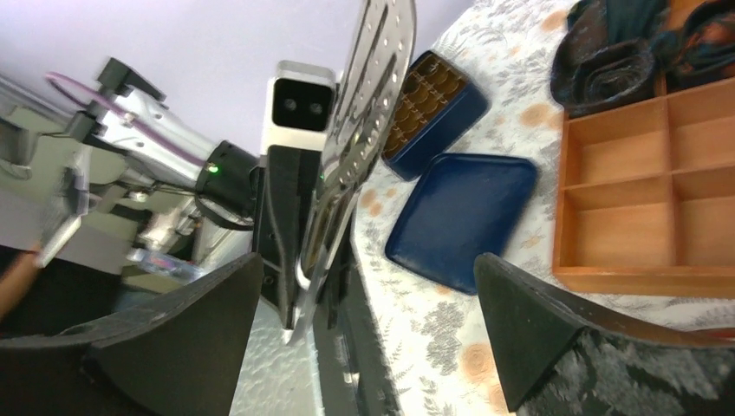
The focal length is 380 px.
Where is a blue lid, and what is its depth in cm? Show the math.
Position in the image: (463, 210)
Edges: (429, 278), (490, 155)
Span in the image = sqrt((490 - 429)**2 + (278 - 155)**2) = 137 px
Physical span ~ 18.8 cm
Distance = focal length * physical span / span in the image = 380 * 18.8 / 137 = 52.1 cm
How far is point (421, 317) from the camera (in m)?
0.469
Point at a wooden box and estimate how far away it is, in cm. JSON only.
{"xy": [644, 238], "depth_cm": 33.5}
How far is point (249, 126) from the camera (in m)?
0.860
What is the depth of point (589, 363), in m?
0.072
